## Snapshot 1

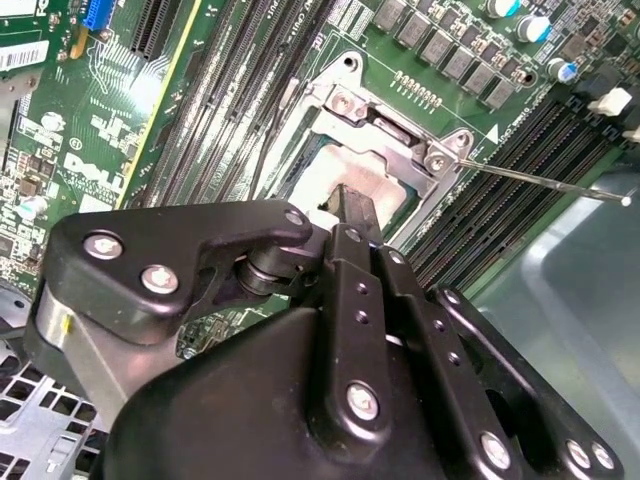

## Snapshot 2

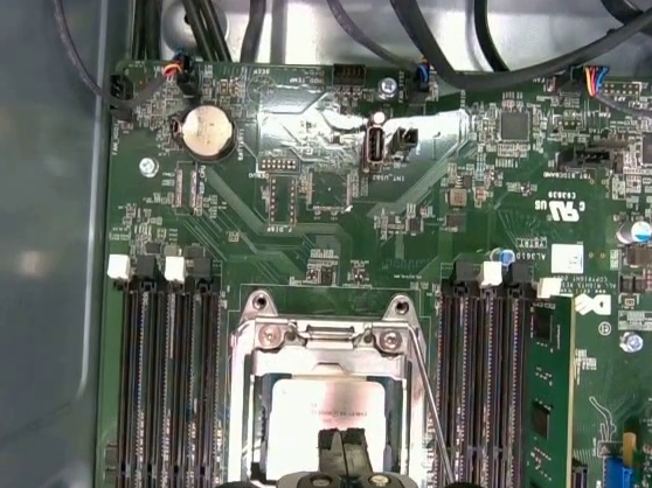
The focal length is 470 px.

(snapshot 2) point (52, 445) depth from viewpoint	6.0 in
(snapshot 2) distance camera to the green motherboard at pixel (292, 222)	7.3 in
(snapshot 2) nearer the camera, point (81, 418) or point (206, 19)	Point (81, 418)
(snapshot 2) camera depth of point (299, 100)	7.4 in
